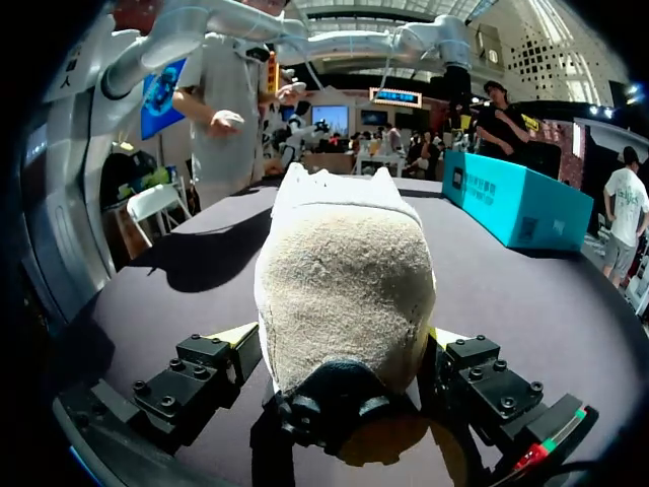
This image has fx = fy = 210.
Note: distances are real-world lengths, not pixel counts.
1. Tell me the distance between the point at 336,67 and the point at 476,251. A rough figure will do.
7533 mm
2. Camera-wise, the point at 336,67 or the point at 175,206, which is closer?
the point at 175,206
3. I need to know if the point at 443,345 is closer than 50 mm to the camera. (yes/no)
no
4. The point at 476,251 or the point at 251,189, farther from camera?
the point at 251,189
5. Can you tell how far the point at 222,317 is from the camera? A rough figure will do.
166 mm
